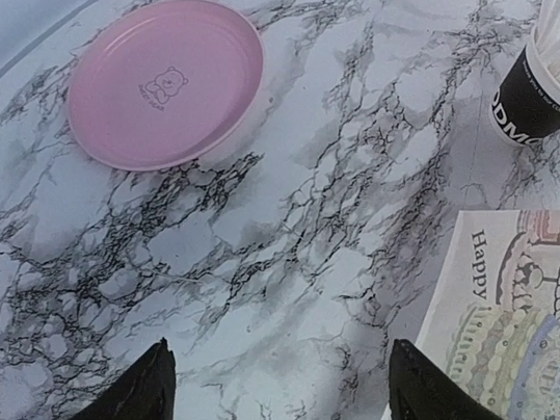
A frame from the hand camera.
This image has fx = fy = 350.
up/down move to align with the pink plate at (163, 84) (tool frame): 4 cm up.
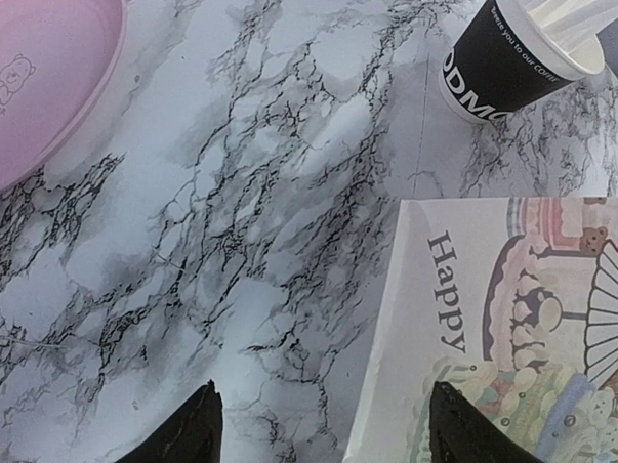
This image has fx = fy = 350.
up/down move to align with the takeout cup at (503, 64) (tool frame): 10 cm up.
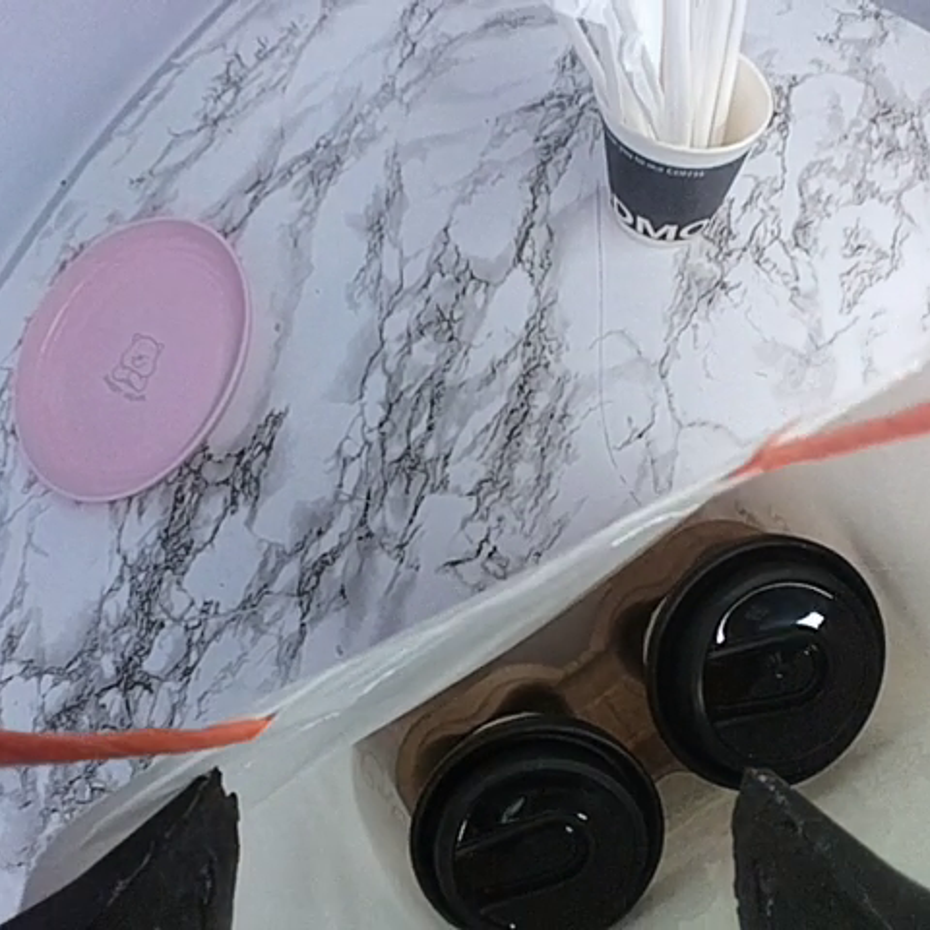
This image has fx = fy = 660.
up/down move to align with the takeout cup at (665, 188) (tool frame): 10 cm up.
